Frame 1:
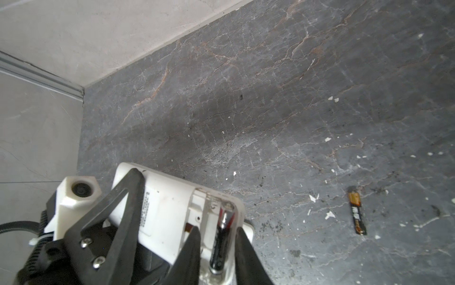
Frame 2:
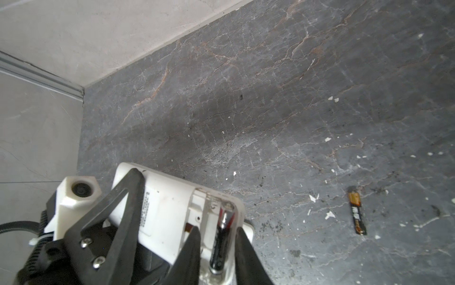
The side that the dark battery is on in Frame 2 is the right.
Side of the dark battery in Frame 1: right.
